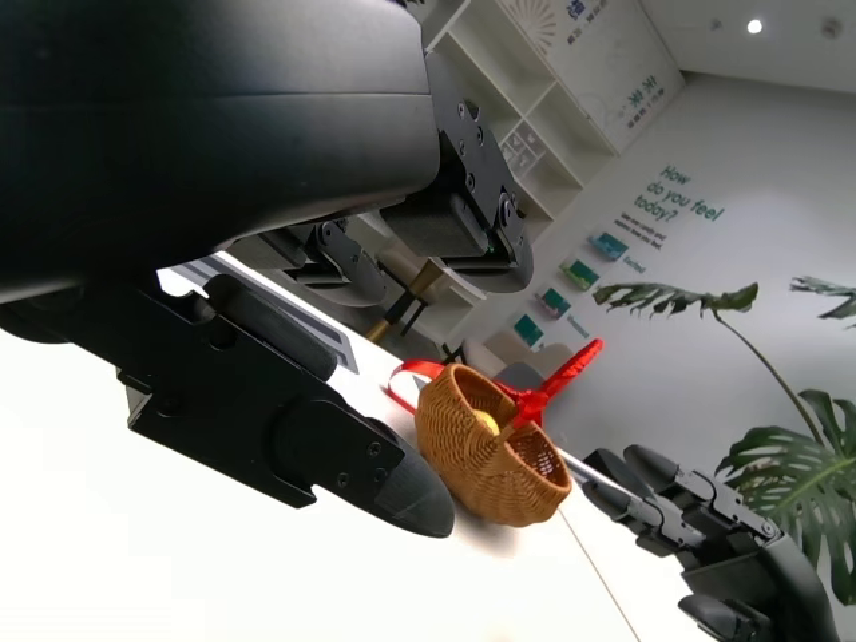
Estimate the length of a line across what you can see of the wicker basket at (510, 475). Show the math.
Physical size ≈ 17.3 cm
Edge pixels: (423, 390), (552, 514)
Size in the image = sqrt((552 - 423)^2 + (514 - 390)^2) = 179 px
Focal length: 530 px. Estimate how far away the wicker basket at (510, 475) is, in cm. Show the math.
Distance = focal length * physical size / size in the image = 530 * 17.3 / 179 = 51.2 cm
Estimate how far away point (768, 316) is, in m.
2.627
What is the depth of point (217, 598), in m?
0.268
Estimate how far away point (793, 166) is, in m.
2.880
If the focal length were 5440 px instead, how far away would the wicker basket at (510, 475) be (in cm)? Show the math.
Distance = focal length * physical size / size in the image = 5440 * 17.3 / 179 = 525.8 cm
